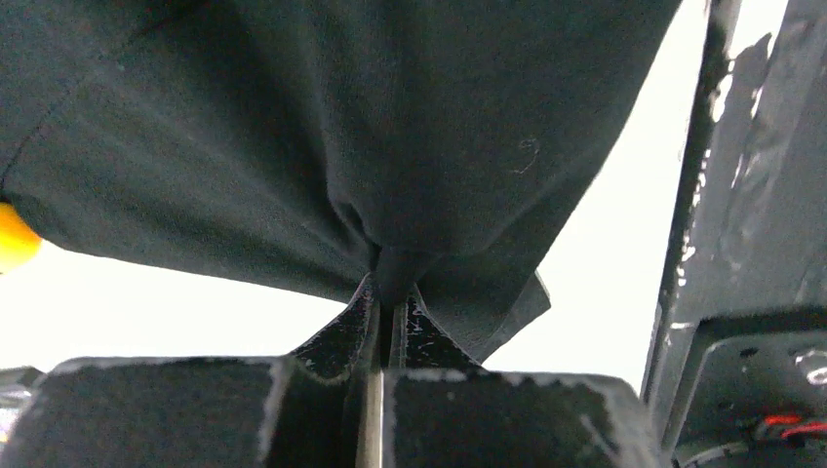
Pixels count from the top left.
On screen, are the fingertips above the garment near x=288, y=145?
No.

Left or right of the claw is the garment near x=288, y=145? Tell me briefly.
Confirmed: left.

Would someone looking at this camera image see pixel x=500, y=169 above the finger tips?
Yes.

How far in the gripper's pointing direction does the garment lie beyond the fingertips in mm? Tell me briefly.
Around 17 mm to go.

